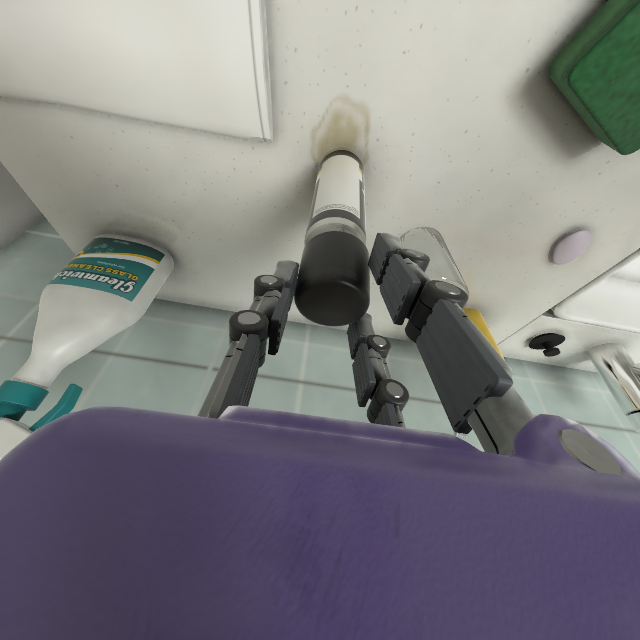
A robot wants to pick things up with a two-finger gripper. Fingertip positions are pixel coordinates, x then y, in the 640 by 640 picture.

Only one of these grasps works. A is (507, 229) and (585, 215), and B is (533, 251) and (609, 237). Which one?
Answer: B

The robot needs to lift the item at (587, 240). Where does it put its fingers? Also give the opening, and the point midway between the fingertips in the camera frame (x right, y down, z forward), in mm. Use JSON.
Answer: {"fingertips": [[541, 252], [598, 239]], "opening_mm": 53, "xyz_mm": [296, -88, 296]}

